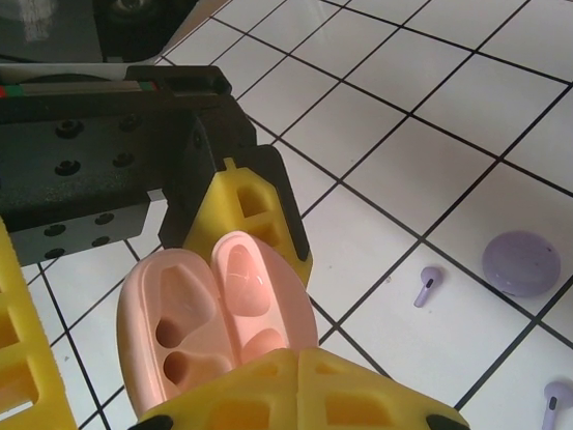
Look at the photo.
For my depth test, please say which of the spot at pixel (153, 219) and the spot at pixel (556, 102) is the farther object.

spot at pixel (153, 219)

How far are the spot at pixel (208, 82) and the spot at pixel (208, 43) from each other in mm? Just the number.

527

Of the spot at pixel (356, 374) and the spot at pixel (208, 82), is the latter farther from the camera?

Yes

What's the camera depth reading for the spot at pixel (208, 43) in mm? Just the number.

612

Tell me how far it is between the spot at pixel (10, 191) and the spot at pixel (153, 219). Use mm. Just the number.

356

